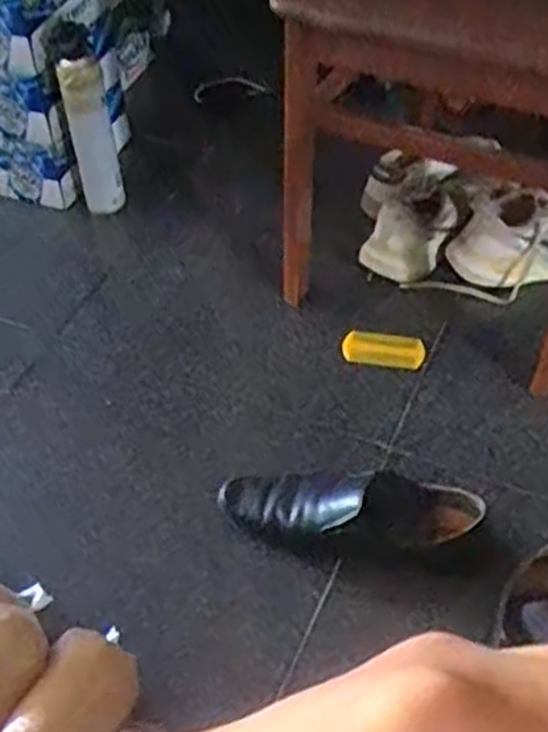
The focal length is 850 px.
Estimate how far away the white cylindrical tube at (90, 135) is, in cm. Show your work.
Endpoints: (75, 59), (110, 214)
Physical span ≈ 25.7 cm
Span in the image = sqrt((110 - 75)^2 + (214 - 59)^2) = 159 px
Distance from the camera = focal length * physical span / span in the image = 850 * 25.7 / 159 = 137.4 cm
